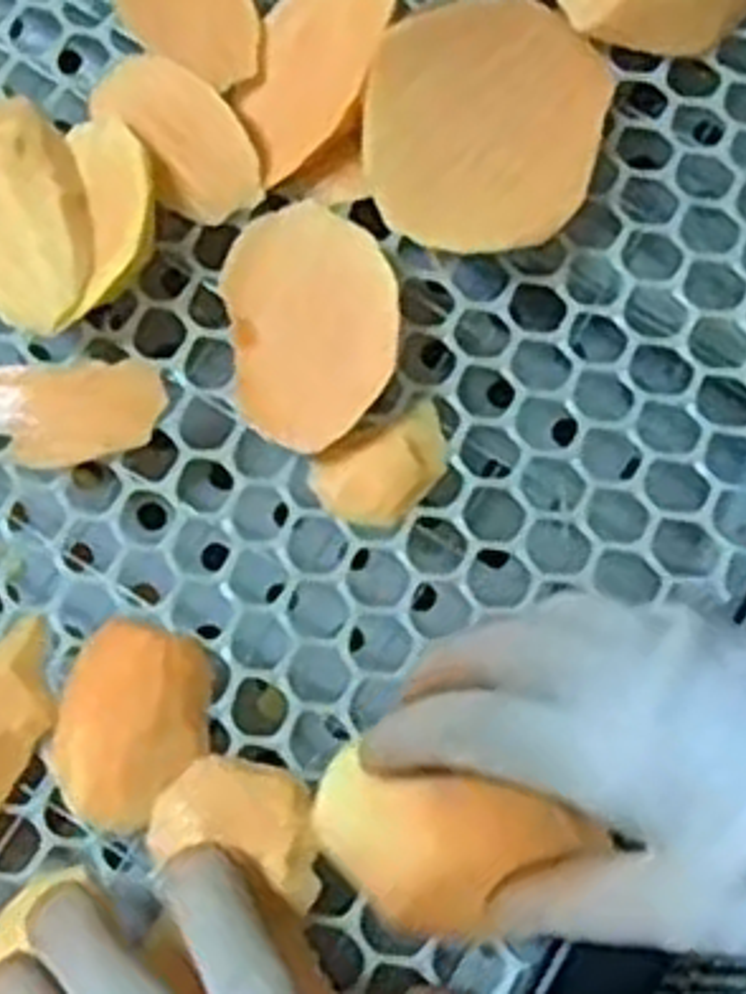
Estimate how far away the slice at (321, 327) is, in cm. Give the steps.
Opposite edges: (310, 200), (310, 454)
Actual size ≈ 8.3 cm
Apparent size = 454 - 200 = 254 px
Focal length ≈ 1500 px
Distance = focal length * actual size / apparent size = 1500 * 8.3 / 254 = 49.0 cm
